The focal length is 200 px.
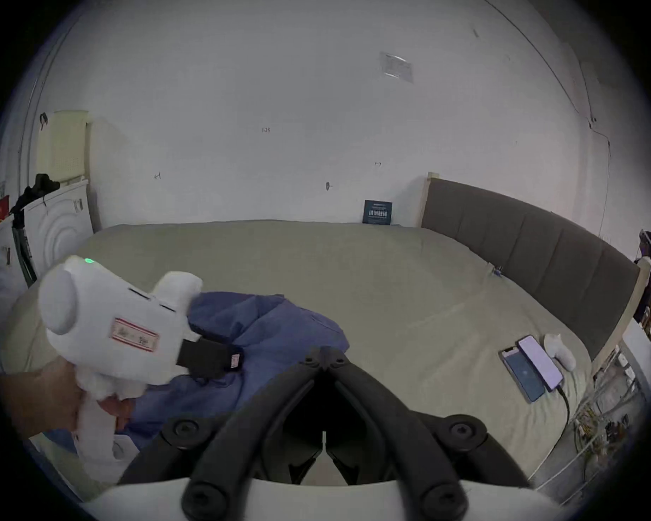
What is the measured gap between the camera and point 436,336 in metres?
0.34

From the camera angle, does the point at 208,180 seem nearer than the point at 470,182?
Yes

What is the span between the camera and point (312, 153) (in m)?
0.93

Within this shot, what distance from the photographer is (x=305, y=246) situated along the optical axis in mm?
695

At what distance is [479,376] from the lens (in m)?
0.25

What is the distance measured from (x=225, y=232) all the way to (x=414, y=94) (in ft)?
4.16

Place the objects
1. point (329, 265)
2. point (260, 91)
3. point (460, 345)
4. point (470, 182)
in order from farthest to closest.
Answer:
point (470, 182), point (260, 91), point (329, 265), point (460, 345)

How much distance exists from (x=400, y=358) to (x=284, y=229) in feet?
2.34

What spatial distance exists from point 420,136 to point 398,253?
80.6cm

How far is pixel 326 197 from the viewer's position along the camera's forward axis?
1.05 metres

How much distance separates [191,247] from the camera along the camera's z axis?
1.988ft

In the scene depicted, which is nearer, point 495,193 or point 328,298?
point 328,298

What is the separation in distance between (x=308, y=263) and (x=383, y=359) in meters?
0.35

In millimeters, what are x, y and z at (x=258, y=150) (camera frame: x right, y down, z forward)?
(-337, -551, 875)

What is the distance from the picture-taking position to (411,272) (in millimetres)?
567

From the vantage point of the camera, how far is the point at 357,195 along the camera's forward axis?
1071mm

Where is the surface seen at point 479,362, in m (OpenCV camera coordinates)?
(0.291, 0.194, 0.273)

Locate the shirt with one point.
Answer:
(281, 330)
